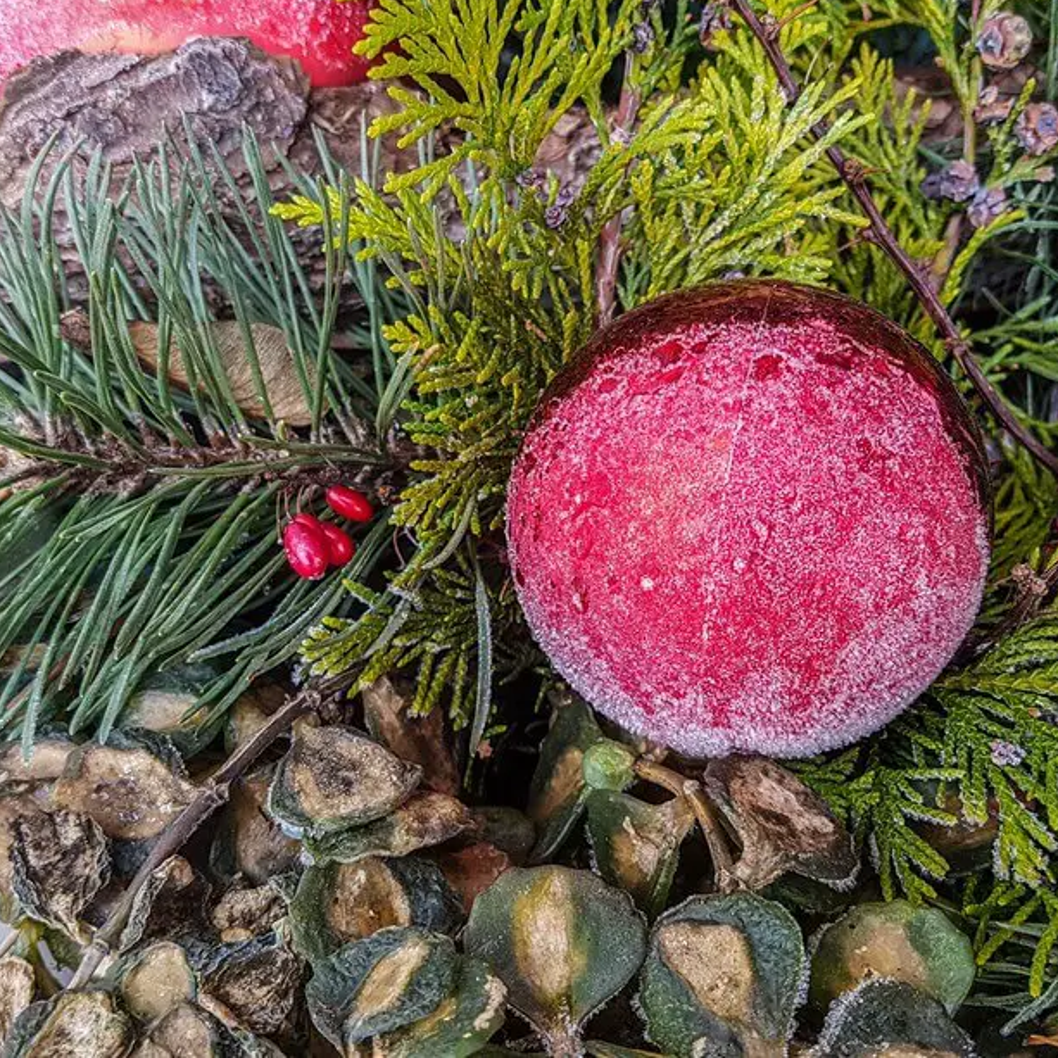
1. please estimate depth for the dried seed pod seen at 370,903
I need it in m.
0.214
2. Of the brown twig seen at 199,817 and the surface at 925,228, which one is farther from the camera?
surface at 925,228
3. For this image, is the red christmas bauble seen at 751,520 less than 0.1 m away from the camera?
no
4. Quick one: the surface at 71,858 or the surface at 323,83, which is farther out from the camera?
surface at 323,83
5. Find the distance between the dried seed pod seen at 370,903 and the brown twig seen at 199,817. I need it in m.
0.031
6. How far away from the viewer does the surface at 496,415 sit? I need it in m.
0.237
